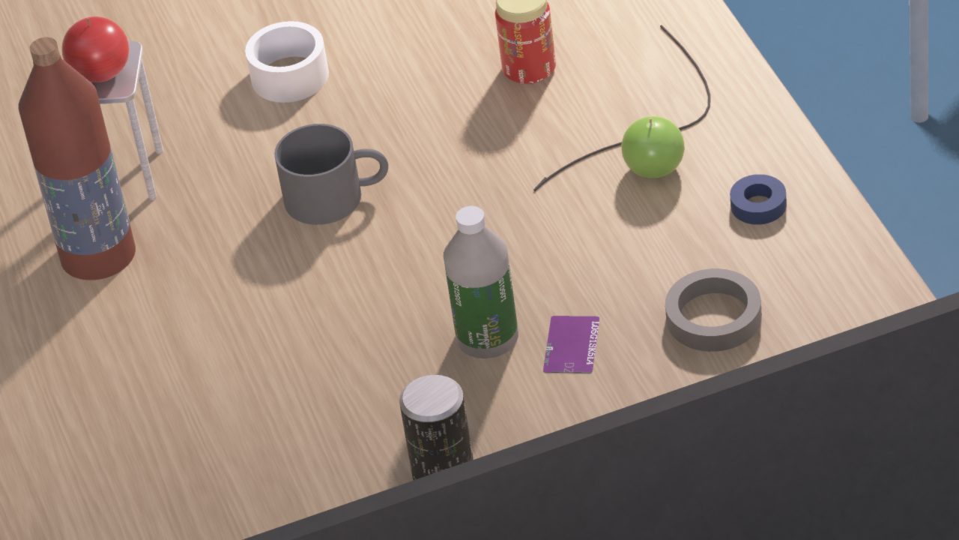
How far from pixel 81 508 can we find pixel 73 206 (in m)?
0.368

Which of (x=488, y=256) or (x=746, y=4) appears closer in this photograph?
(x=488, y=256)

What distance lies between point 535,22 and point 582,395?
53.1cm

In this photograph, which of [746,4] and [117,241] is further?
[746,4]

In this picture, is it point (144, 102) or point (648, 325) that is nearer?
point (648, 325)

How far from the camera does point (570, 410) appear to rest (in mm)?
3246

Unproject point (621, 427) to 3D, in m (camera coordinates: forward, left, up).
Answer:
(2.845, -0.133, -0.148)

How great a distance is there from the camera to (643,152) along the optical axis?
3452 mm

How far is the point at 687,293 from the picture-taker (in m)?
3.336

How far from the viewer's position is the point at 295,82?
11.950 feet

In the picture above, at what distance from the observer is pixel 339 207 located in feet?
11.446

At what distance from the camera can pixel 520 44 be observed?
359.0 centimetres

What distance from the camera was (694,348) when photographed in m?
3.291

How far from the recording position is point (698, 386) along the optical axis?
2.868 m

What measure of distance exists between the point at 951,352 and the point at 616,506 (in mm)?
359

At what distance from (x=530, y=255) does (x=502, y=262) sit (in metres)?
0.190

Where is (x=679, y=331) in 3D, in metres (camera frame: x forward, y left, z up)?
(3.290, -0.216, -0.067)
